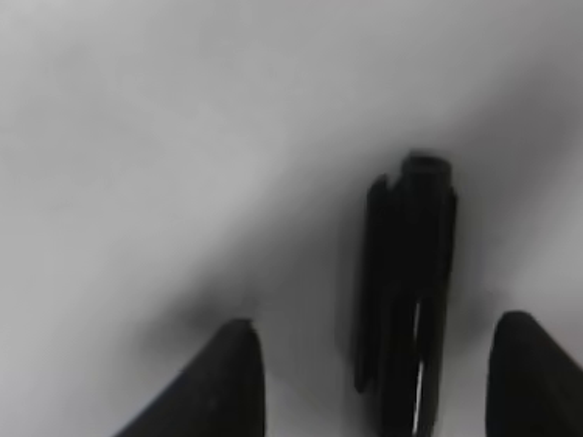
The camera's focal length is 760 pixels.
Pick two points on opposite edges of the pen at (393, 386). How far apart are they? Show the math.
Actual size ≈ 1.4 cm
Opposite edges: (356, 384), (439, 390)
Size in pixels = √((439 - 356)² + (390 - 384)²) = 83 px
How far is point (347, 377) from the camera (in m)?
0.133
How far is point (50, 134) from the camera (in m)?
0.113
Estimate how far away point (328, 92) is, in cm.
11.2
